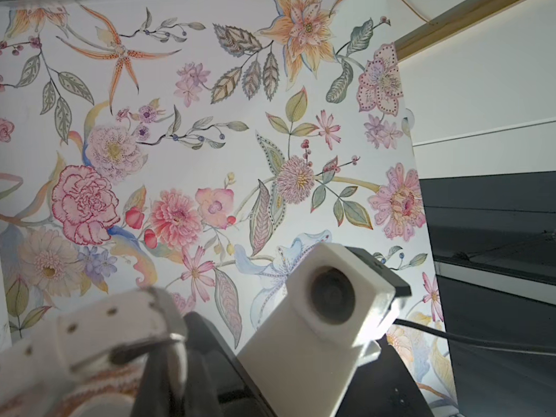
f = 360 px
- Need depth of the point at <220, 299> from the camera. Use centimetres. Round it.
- It's roughly 78cm from the lens.
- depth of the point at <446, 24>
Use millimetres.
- 2052mm or so.
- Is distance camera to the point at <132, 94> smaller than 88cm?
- yes
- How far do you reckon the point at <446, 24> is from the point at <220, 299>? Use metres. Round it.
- Straight line: 1.92m.
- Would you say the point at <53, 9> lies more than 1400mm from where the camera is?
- no
